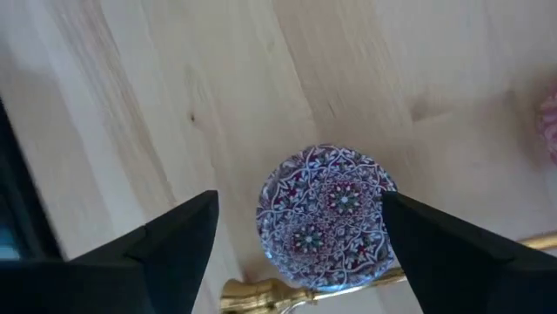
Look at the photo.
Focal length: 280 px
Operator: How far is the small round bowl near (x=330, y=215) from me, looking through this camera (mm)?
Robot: Maybe 117 mm.
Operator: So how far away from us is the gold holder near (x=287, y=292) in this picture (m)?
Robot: 0.142 m from the camera.
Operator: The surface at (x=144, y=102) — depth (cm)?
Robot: It's 16.7 cm away.
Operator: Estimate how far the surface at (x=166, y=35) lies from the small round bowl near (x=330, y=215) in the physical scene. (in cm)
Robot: ~13.3 cm
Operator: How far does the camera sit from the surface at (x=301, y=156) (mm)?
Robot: Around 117 mm.
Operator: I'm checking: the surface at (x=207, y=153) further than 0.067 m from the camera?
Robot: yes
